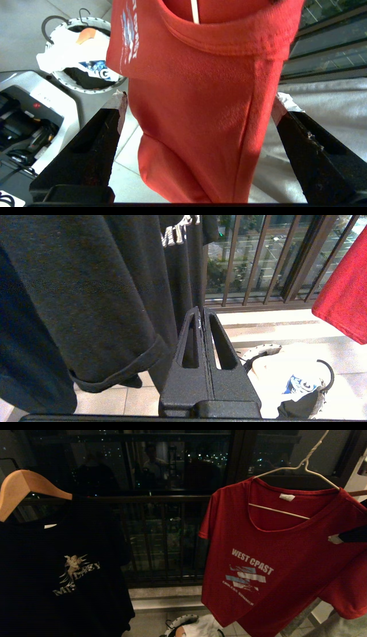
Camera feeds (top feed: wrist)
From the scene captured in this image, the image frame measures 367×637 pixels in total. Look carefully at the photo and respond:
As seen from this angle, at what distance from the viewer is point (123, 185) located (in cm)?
124.3

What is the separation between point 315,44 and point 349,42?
0.393ft

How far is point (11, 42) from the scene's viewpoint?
1089 mm

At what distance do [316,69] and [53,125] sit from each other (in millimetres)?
1344

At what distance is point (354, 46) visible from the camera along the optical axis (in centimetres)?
66.4

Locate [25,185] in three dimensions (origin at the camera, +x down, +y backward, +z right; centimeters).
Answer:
(17.7, -40.0, -34.5)

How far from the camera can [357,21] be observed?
600 mm

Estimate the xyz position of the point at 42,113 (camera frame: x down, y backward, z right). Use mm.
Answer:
(47, -924, -709)

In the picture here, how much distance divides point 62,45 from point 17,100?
0.353m

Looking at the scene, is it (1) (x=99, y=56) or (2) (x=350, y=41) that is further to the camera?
(1) (x=99, y=56)

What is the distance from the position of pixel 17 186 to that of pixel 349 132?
666mm

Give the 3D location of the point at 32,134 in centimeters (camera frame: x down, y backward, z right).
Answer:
(15.4, -93.3, -76.9)

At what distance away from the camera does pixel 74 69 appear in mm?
903

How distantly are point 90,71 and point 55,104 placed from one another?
0.250 m

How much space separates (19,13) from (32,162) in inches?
34.21

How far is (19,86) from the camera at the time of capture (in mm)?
886

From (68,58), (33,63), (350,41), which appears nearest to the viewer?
(350,41)

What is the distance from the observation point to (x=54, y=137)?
957mm

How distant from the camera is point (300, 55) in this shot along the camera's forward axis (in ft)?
2.862

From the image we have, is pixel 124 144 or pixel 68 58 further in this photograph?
pixel 124 144

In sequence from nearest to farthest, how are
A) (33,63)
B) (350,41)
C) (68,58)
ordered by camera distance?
(350,41), (68,58), (33,63)

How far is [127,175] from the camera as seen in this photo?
124.4 centimetres
